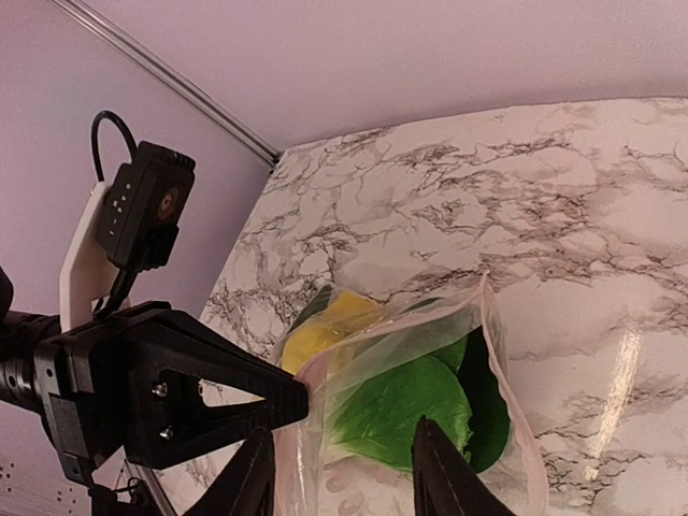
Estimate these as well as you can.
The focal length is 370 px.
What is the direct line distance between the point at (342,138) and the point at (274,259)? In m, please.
0.244 m
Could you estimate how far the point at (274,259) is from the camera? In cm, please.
59.0 cm
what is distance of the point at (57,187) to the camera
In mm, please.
554 mm
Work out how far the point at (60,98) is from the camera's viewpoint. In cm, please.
53.4 cm
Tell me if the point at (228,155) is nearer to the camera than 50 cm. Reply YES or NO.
NO
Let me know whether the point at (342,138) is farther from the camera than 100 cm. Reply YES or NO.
NO
